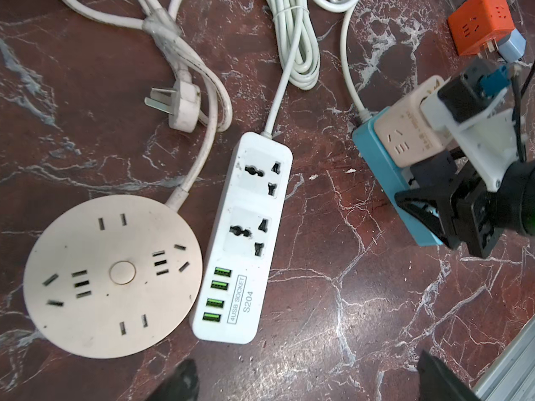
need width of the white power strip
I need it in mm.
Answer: 50
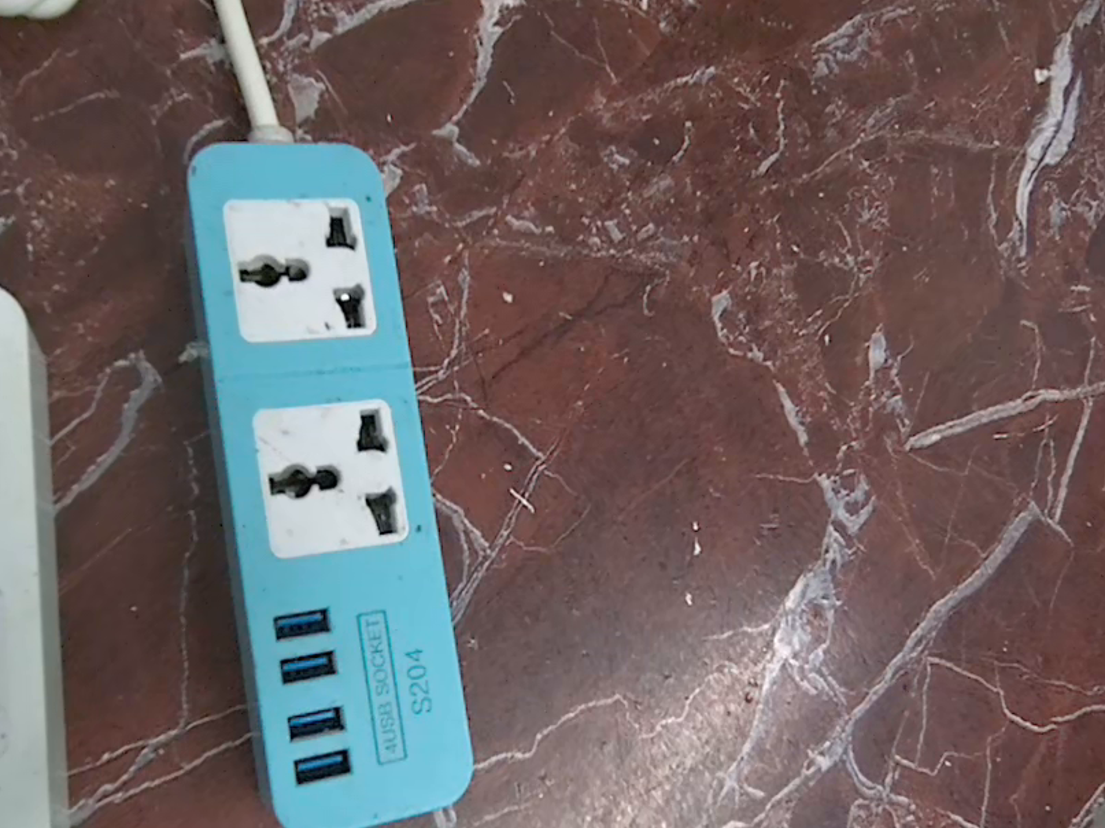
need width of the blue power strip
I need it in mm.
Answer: 49
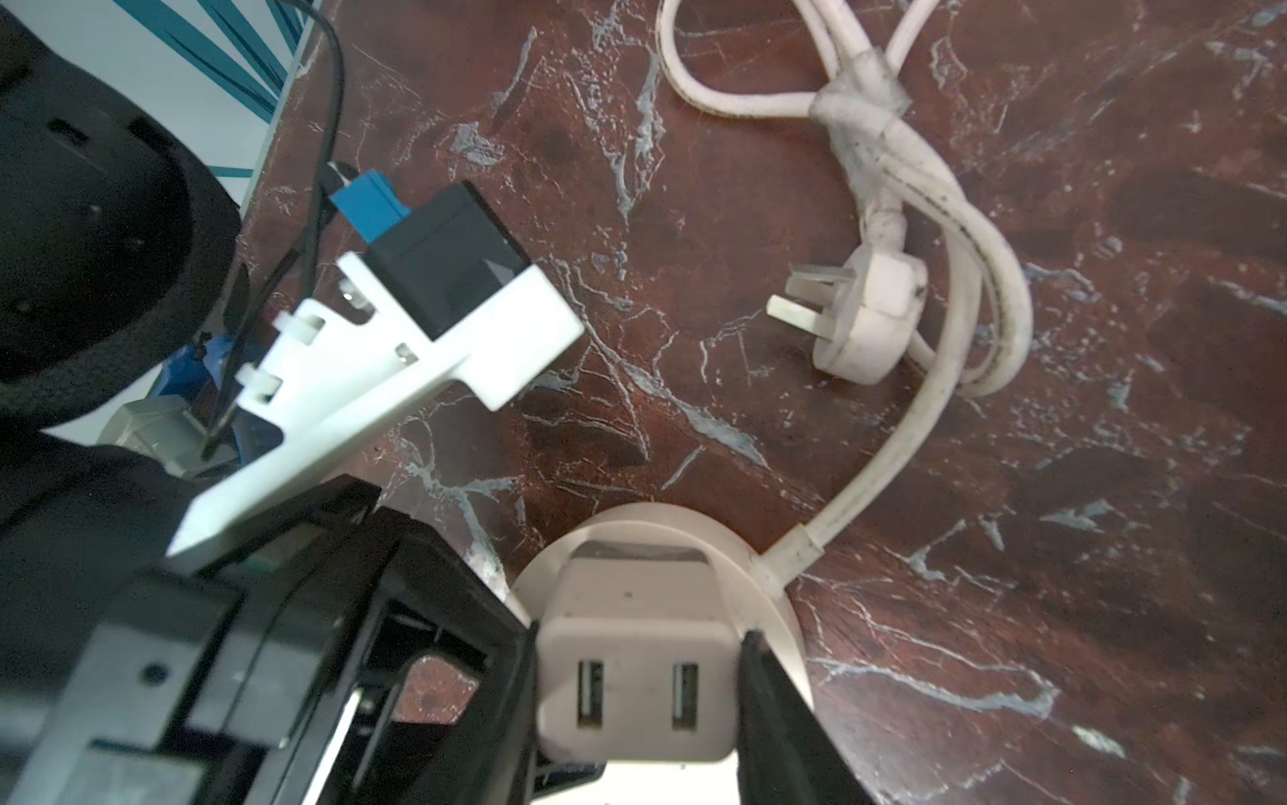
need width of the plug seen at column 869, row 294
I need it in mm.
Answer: 38
